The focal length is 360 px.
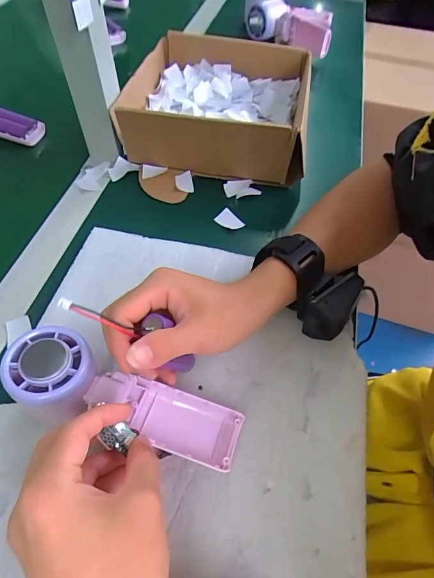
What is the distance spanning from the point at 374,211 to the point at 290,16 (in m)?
0.499

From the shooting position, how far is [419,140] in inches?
11.88

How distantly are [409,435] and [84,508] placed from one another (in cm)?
33.1

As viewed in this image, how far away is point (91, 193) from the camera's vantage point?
0.435 meters

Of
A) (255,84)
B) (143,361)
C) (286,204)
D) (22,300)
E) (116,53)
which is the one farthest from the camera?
(116,53)

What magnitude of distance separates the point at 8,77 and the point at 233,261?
55.8 cm

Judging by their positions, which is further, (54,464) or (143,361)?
(143,361)

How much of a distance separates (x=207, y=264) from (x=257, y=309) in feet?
0.354

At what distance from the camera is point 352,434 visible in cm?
26.3

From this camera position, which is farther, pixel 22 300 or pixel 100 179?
pixel 100 179

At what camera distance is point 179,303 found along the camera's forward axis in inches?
9.67

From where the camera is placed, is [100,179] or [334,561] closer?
[334,561]

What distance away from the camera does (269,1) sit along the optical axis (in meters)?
0.690

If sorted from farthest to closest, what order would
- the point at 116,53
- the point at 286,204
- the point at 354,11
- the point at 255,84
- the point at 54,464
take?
the point at 354,11, the point at 116,53, the point at 255,84, the point at 286,204, the point at 54,464

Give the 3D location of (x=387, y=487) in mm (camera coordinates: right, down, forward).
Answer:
(176, 206, 361)

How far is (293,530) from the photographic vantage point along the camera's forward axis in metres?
0.229

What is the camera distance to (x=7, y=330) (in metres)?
0.322

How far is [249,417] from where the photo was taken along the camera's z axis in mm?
274

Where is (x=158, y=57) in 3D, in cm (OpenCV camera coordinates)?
(-7.9, -31.1, 51.1)

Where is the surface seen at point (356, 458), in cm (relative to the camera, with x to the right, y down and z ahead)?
(10.0, 12.2, 25.3)

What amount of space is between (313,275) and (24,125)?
0.421 meters

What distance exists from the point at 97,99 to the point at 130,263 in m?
0.193

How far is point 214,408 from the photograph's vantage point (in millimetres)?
267
